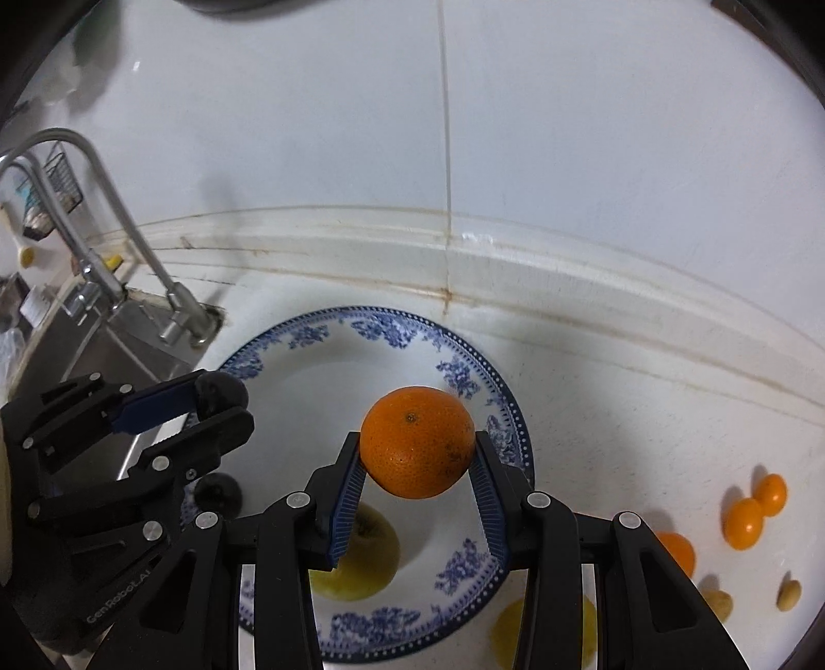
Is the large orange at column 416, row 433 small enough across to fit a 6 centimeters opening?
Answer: Yes.
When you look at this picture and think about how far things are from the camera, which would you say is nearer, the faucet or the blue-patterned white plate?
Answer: The blue-patterned white plate.
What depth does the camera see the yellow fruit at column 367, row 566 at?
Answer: 10.3 centimeters.
